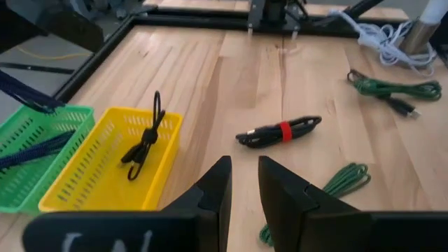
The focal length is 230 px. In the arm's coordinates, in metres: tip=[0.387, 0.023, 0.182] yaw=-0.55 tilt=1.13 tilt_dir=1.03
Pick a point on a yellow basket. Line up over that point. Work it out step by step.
Yellow basket: at (92, 186)
Where the gripper would land: below the picture
Gap right in the picture ≈ -0.189 m
Gap up in the picture ≈ 0.090 m
Picture right, in the arm's axes = (cos(yaw), sin(yaw)) = (cos(-0.55), sin(-0.55)) = (0.853, -0.523)
Picture up, in the arm's axes = (-sin(yaw), cos(yaw)) = (0.523, 0.853)
Move = gap right · picture right + gap up · picture up = -0.189 · (0.853, -0.523) + 0.090 · (0.523, 0.853) = (-0.114, 0.176) m
Goal = tip + move = (0.387, 0.023) + (-0.114, 0.176) = (0.273, 0.199) m
Distance to move = √((-0.114)² + 0.176²) = 0.210 m
Lined up already (within 0.02 m)? 0.210 ≥ 0.02, so no
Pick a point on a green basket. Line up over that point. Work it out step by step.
Green basket: at (30, 127)
Where the gripper would land: below the picture
Gap right in the picture ≈ -0.307 m
Gap up in the picture ≈ 0.174 m
Picture right, in the arm's axes = (cos(yaw), sin(yaw)) = (cos(-0.55), sin(-0.55)) = (0.853, -0.523)
Picture up, in the arm's axes = (-sin(yaw), cos(yaw)) = (0.523, 0.853)
Move = gap right · picture right + gap up · picture up = -0.307 · (0.853, -0.523) + 0.174 · (0.523, 0.853) = (-0.171, 0.309) m
Goal = tip + move = (0.387, 0.023) + (-0.171, 0.309) = (0.216, 0.332) m
Distance to move = √((-0.171)² + 0.309²) = 0.353 m
Lined up already (within 0.02 m)? 0.353 ≥ 0.02, so no
